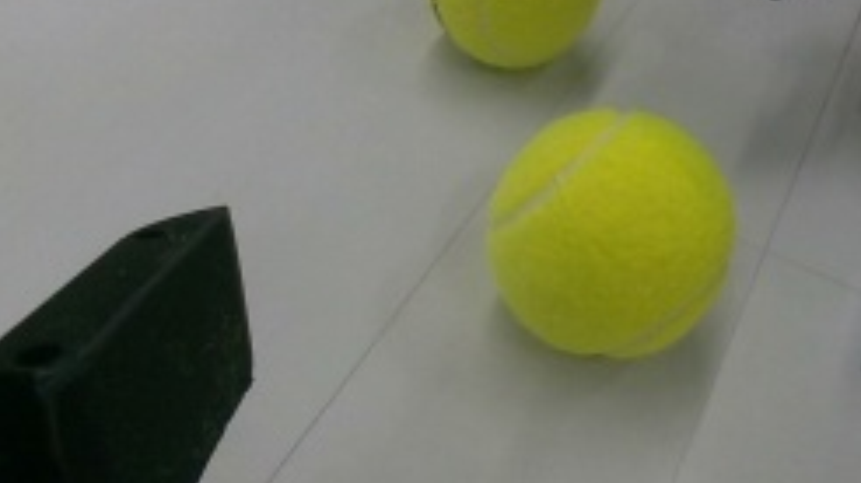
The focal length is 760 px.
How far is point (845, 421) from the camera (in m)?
0.220
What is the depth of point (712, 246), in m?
0.187
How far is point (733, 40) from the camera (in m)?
0.333
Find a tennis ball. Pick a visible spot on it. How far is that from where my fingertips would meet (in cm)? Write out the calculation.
Where the fingertips would meet: pixel (543, 282), depth ~ 10.8 cm
Tennis ball: pixel (610, 236), depth ~ 17.8 cm
Ahead = object depth - fingertip depth = 17.8 - 10.8 = 7.0 cm
Right of the fingertips ~ 1.9 cm
Down from the fingertips ~ -1.4 cm
Total distance = sqrt(ahead**2 + right**2 + down**2) = sqrt(7.0**2 + 1.9**2 + (-1.4)**2) = 7.4 cm
